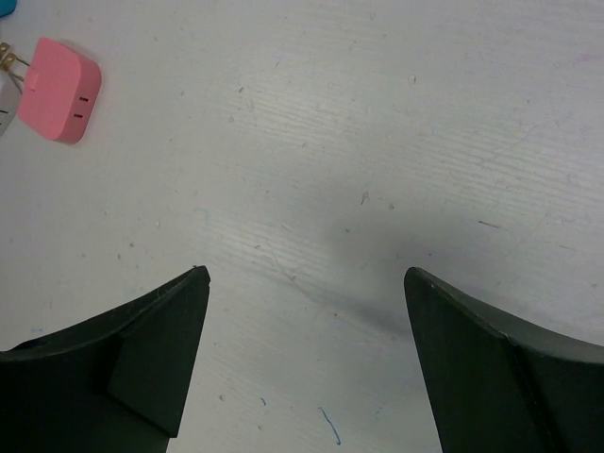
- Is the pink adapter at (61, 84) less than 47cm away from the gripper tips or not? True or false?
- True.
